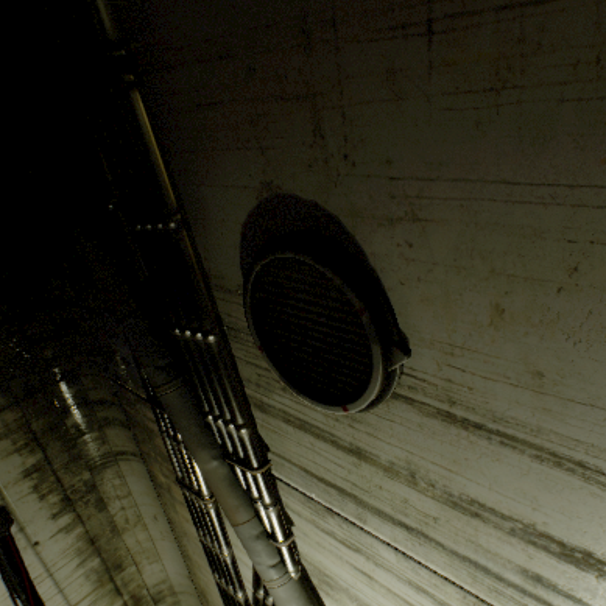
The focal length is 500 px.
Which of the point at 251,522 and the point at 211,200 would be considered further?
the point at 251,522

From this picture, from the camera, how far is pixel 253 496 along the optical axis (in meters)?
3.05

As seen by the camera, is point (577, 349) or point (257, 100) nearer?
point (577, 349)

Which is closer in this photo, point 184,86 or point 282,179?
point 282,179

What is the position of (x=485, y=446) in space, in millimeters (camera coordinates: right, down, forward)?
(672, 536, 1789)

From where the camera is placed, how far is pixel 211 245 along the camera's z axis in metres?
2.49

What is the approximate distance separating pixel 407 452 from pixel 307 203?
1119 mm

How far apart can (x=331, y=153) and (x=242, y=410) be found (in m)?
1.56

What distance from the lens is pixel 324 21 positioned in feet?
5.22

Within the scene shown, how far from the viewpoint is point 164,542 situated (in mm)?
5533

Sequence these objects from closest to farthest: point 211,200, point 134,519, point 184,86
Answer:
point 184,86 → point 211,200 → point 134,519

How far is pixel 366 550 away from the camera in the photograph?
2658mm

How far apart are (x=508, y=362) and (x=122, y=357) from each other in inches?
128

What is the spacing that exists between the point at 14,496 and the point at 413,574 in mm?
3803

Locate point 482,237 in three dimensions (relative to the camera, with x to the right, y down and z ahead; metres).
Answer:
(0.53, -0.18, 1.50)

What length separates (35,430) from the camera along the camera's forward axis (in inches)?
176

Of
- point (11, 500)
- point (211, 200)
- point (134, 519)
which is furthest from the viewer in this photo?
point (134, 519)

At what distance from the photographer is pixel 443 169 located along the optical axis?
1503 millimetres

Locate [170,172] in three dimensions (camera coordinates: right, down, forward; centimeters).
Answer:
(-63, -61, 247)

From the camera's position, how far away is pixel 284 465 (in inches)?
114

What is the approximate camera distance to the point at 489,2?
127 centimetres

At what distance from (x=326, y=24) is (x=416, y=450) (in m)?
1.58

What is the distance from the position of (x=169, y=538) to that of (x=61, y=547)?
1.13 metres
